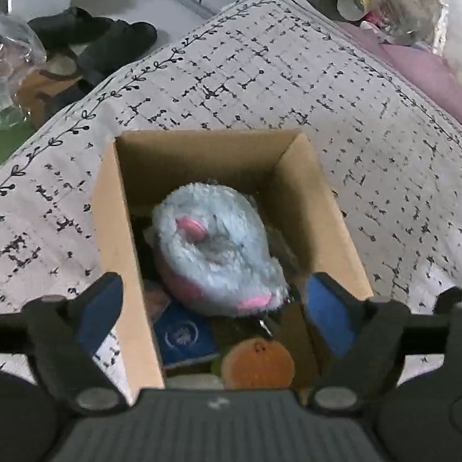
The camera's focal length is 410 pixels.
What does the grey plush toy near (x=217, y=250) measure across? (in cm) 8.1cm
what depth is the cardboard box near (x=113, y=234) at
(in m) 0.270m
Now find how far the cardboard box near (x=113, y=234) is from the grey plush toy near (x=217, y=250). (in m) 0.072m
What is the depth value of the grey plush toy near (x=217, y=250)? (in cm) 26.1cm
